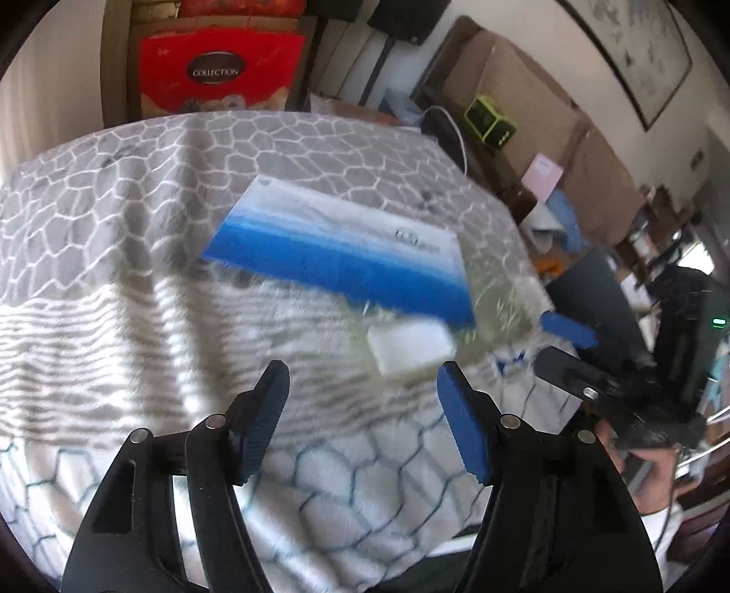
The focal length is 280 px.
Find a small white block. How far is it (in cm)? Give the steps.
Position in the image: (410, 349)
Opposite edges: (405, 318), (418, 372)
Span in the image = sqrt((418 - 405)^2 + (372 - 318)^2) = 56 px
Physical span ≈ 3.4 cm
Distance from the camera = focal length * physical span / span in the image = 280 * 3.4 / 56 = 17.0 cm
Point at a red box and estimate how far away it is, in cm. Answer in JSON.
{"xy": [219, 73], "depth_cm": 35.7}
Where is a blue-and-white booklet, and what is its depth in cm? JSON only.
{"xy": [340, 248], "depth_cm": 17.9}
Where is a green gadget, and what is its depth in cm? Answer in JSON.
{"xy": [491, 121], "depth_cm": 49.5}
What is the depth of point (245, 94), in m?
0.425
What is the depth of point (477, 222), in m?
0.276
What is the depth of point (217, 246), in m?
0.149
